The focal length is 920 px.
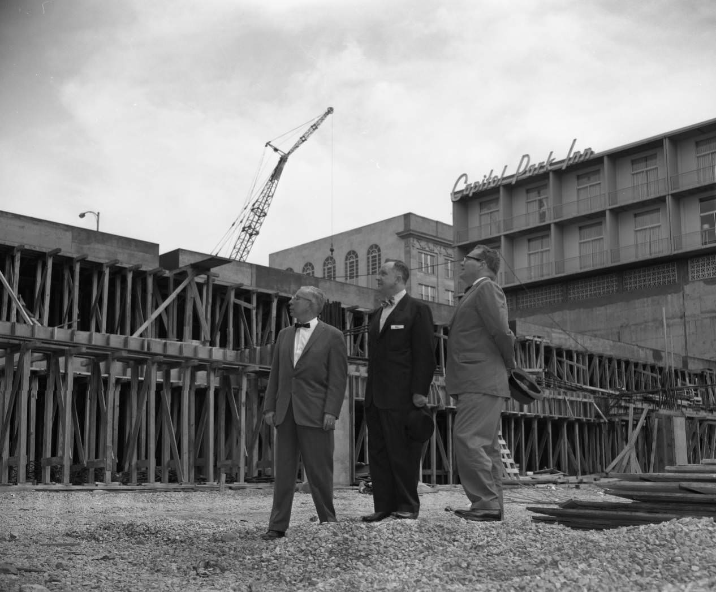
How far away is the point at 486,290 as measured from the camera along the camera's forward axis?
6531 mm

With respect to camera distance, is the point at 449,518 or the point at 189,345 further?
the point at 189,345

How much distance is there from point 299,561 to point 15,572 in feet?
5.07

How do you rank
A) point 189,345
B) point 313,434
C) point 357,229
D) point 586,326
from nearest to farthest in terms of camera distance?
point 313,434, point 189,345, point 586,326, point 357,229

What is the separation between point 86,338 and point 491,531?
1441cm

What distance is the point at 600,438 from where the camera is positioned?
32.1 metres

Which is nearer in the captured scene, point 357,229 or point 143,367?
point 143,367

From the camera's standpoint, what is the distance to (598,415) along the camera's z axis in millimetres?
30781

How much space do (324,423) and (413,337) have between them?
91 cm

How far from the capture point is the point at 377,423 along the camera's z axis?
6707 mm

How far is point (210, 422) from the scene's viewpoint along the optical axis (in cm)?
1784

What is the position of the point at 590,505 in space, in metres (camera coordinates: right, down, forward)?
(1.67, 1.51, 6.64)

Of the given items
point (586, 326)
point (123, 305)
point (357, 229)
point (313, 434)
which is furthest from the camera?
point (357, 229)

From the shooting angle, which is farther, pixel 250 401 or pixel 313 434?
pixel 250 401

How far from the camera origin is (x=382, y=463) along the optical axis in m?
6.69

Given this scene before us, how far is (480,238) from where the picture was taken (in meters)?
51.8

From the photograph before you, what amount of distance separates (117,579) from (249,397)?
605 inches

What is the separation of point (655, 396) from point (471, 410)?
27.7m

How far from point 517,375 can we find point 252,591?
2.94m

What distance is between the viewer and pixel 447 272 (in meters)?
71.0

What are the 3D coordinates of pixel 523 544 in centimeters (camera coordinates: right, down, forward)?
(93, 140, 520)

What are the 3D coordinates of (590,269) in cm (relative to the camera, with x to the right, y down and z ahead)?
(1154, -132, 4572)

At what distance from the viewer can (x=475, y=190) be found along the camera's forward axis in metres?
51.8
